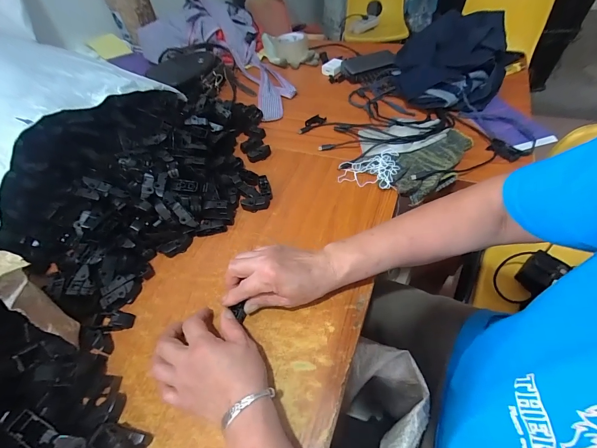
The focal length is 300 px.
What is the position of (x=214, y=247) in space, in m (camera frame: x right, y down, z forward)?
(-0.129, 0.037, 0.464)

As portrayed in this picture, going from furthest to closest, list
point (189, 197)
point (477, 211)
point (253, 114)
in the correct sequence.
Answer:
point (253, 114) > point (189, 197) > point (477, 211)

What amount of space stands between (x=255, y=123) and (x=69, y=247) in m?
0.40

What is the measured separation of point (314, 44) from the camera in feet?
2.82

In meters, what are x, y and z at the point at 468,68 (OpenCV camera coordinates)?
(0.351, -0.320, 0.621)

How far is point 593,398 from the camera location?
0.648ft

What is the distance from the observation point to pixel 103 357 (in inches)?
14.40

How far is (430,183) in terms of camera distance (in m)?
0.49

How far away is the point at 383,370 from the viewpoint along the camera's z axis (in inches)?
16.28

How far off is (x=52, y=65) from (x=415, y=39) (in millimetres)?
752

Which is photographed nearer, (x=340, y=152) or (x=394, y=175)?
(x=394, y=175)

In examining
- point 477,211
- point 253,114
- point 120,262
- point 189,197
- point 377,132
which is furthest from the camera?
point 253,114

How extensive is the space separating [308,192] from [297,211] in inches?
1.87

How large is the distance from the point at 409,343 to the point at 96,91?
634 mm

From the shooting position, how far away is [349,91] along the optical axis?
0.70 meters

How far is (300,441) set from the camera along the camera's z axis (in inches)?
12.14

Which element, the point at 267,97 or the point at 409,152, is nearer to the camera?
the point at 409,152

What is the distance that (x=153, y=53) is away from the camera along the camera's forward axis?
875mm

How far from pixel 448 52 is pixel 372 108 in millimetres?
216

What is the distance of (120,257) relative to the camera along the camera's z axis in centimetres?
42.6

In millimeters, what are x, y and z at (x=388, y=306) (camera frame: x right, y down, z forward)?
(142, 131, 475)

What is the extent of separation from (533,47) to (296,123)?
154.6cm

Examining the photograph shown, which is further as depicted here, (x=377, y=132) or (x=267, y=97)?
(x=267, y=97)
